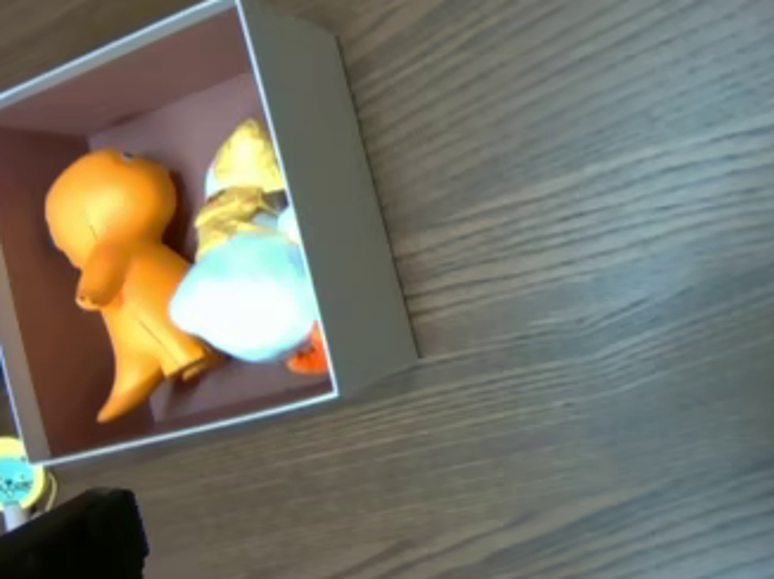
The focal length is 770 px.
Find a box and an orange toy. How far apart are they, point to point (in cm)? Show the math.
Box: at (184, 91), depth ≈ 45.5 cm
Orange toy: at (110, 202), depth ≈ 41.9 cm
Gap in the image plane ≈ 7.3 cm
Depth gap = 45.5 − 41.9 = 3.6 cm
Distance = √(gap in the image plane² + depth gap²) = √(7.3² + 3.6²) = 8.1 cm
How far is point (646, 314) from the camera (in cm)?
38.5
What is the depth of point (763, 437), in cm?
36.9
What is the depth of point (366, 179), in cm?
42.2
